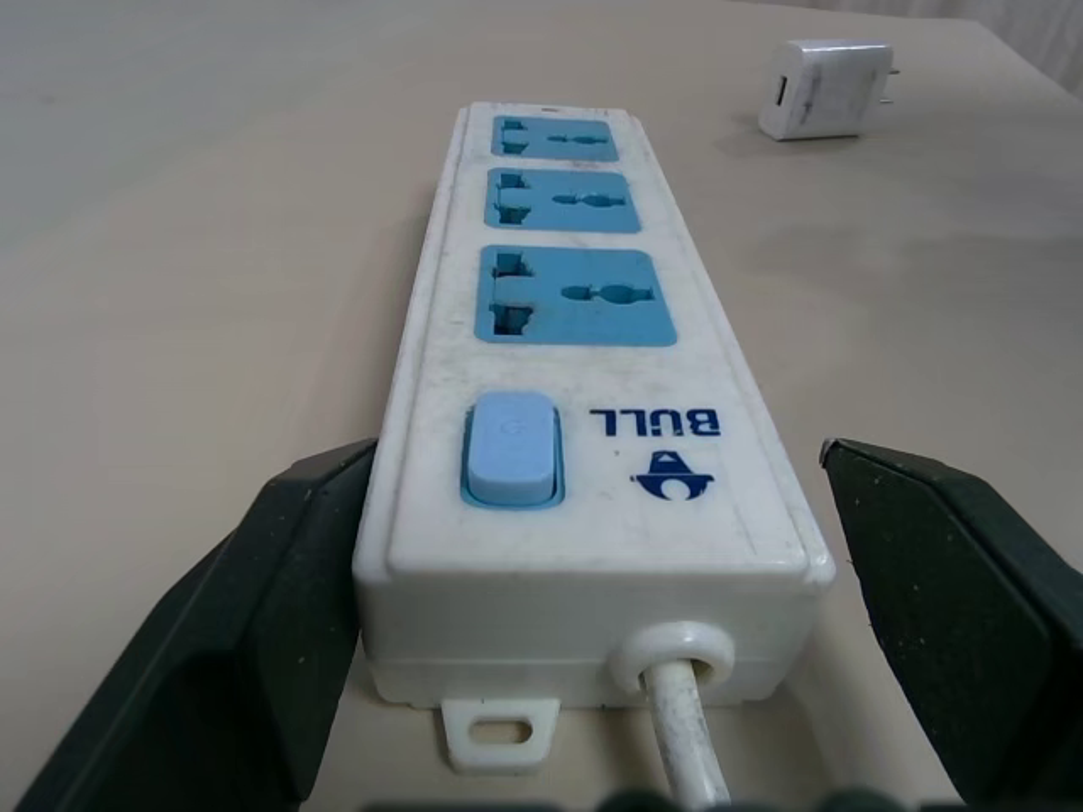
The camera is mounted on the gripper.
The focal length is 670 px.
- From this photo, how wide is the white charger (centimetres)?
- Probably around 5.0 cm.
